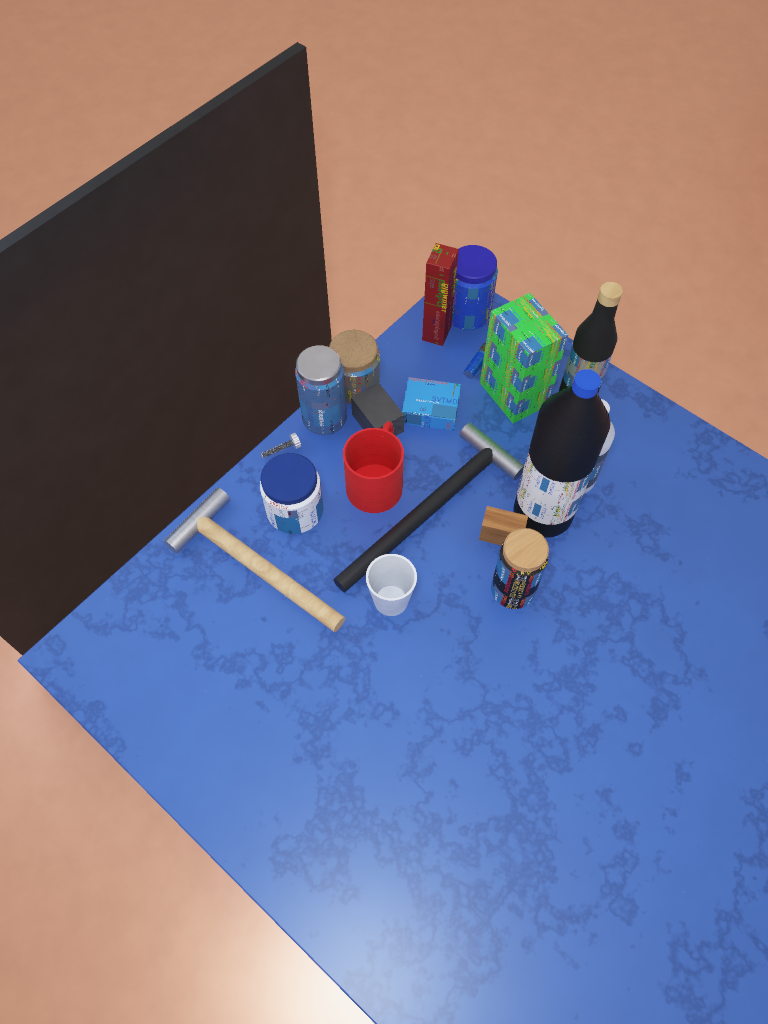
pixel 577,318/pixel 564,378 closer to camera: pixel 564,378
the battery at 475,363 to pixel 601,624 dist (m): 0.5
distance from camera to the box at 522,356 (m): 1.2
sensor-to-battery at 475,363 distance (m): 1.3
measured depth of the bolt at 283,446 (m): 1.3
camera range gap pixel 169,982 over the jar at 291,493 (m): 0.4
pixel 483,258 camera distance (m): 1.3
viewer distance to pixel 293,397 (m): 2.0
